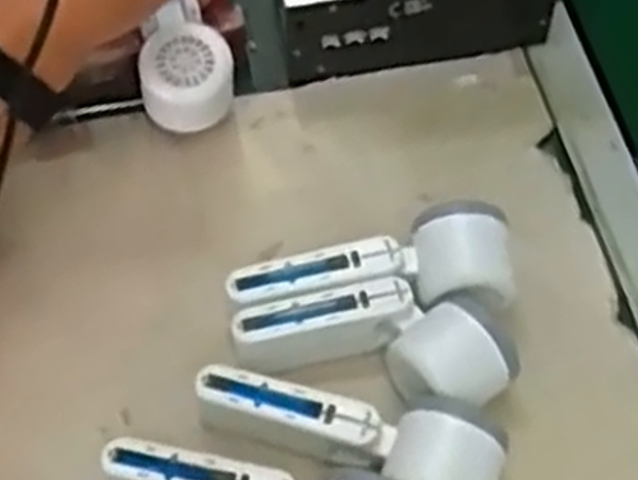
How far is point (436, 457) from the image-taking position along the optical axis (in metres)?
0.590

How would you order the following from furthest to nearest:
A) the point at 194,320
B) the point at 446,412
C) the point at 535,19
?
the point at 535,19
the point at 194,320
the point at 446,412

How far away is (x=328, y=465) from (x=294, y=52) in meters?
0.276

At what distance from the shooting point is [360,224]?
71.7cm

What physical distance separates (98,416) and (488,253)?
240mm

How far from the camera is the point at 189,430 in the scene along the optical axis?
647 mm

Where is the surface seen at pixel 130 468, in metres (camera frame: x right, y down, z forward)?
(-0.098, 0.119, 0.599)

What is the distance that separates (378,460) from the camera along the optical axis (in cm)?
60.7

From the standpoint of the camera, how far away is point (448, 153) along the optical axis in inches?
29.16

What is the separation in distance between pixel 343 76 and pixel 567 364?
9.82 inches

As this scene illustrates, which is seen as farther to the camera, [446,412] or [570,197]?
[570,197]

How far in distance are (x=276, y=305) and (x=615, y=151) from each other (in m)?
0.259

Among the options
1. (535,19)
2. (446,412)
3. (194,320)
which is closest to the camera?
(446,412)

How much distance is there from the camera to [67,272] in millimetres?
688

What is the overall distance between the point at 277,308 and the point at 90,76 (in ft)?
0.669

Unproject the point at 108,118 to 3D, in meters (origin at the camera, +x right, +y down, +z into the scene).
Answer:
(-0.140, -0.081, 0.750)

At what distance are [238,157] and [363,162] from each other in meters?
0.082

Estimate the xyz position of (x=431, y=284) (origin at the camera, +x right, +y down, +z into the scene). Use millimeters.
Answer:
(65, 25, 651)

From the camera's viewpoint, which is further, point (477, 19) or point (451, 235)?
point (477, 19)

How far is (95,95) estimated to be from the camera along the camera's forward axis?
0.743 meters

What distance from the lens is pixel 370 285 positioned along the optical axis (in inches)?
25.64

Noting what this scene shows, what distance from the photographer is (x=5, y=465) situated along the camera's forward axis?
0.624 meters
